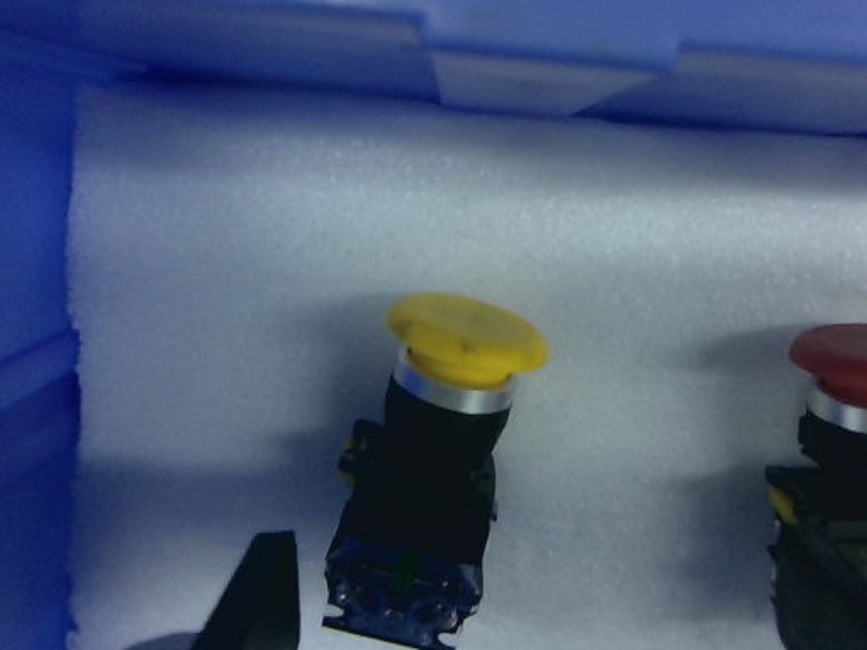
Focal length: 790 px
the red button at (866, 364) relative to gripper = 76 mm to the right, 33 mm up, 20 mm forward
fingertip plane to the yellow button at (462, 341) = 22 mm
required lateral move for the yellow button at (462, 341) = left
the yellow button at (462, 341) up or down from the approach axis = up
